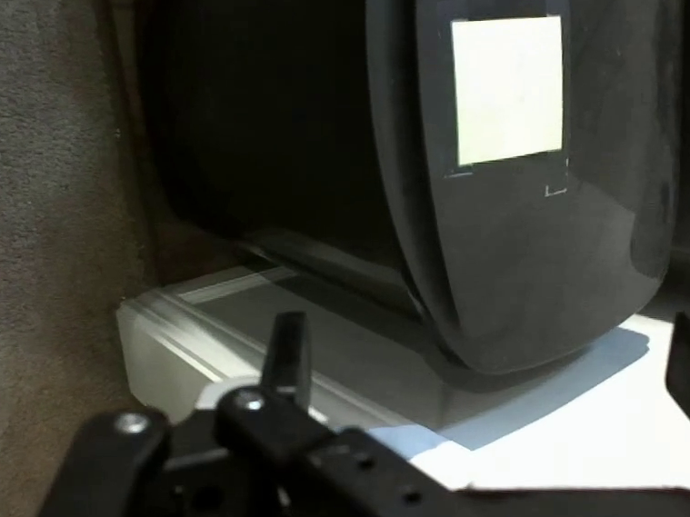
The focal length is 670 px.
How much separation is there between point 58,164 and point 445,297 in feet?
1.899

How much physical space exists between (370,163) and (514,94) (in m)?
0.091

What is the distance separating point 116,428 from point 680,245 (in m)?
0.621

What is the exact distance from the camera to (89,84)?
2.639 ft

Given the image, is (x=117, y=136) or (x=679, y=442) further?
(x=117, y=136)

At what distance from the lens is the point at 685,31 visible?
21.93 inches

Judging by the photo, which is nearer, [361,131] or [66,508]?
[66,508]

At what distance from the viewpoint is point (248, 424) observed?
10.9cm

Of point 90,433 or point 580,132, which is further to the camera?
point 580,132

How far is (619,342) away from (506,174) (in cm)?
25.3

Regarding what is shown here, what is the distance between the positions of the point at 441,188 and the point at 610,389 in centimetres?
23.3

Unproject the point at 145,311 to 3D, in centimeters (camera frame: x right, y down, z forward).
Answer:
(-23.8, 6.3, 80.3)

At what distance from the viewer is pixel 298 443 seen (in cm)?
10.1

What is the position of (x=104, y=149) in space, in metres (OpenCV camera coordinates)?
(-0.292, -0.132, 0.824)

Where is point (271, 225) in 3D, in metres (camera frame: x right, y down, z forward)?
(-0.066, -0.030, 0.608)

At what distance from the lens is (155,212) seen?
86.8 centimetres

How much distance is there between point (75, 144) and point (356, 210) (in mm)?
511

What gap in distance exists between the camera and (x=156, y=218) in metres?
0.871

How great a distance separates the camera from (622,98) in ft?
1.422

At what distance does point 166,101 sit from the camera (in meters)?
0.789

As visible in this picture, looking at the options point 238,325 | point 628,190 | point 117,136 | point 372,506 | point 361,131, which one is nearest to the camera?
point 372,506

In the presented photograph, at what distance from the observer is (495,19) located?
0.365 metres

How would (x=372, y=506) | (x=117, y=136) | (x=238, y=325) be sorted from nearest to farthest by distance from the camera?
(x=372, y=506), (x=238, y=325), (x=117, y=136)
